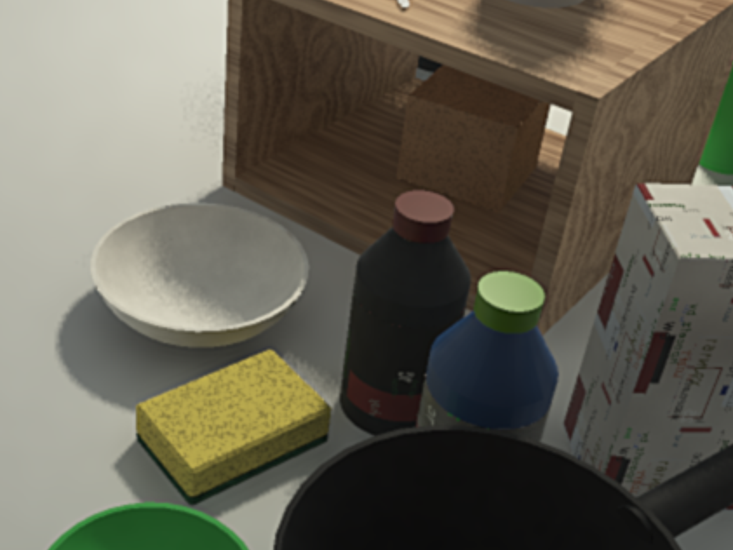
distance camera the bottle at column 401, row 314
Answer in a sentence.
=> Relative to the camera, the bottle at column 401, row 314 sits at a depth of 56.5cm.
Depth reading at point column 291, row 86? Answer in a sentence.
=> Point column 291, row 86 sits 81.6cm from the camera.
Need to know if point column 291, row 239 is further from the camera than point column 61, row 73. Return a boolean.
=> False
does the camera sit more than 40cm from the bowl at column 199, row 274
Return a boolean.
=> True
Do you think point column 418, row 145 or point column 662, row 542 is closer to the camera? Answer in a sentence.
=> Of the two, point column 418, row 145 and point column 662, row 542, the one nearest the camera is point column 662, row 542.
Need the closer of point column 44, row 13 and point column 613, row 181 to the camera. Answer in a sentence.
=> Looking at point column 44, row 13 and point column 613, row 181, the camera sits closer to point column 613, row 181.
